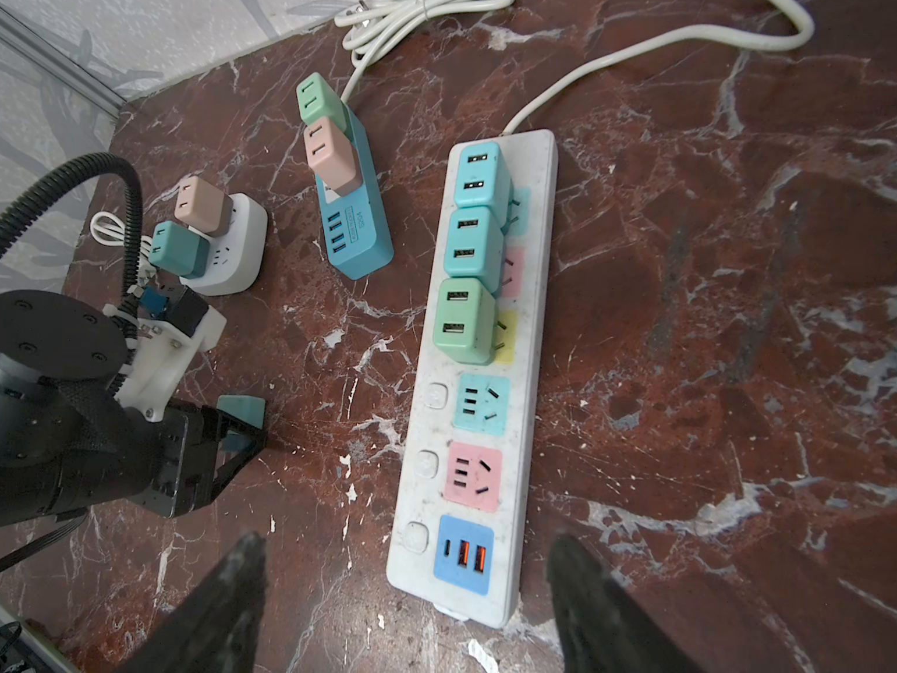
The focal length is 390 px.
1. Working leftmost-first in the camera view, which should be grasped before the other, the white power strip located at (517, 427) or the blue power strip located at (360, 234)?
The blue power strip.
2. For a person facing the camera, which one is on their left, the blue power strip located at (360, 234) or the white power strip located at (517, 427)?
The white power strip.
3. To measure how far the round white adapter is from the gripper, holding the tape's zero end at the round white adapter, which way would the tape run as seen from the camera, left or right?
Right.
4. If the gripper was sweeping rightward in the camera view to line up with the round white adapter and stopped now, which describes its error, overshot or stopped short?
Overshot.
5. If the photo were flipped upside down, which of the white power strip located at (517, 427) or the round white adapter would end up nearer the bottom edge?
The round white adapter.
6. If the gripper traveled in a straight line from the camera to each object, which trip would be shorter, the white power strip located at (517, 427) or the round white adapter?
The white power strip.
